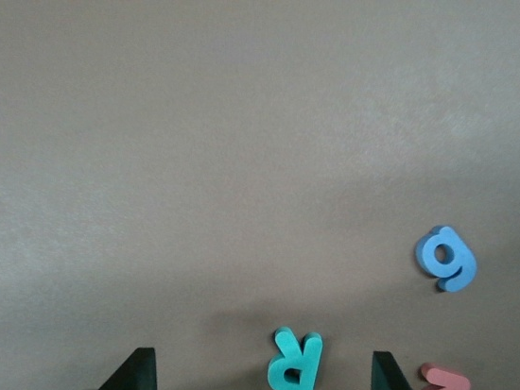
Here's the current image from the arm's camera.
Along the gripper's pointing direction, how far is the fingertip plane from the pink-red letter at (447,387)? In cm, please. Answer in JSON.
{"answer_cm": 2.9}
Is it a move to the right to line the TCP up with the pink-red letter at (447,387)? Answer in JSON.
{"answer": true}
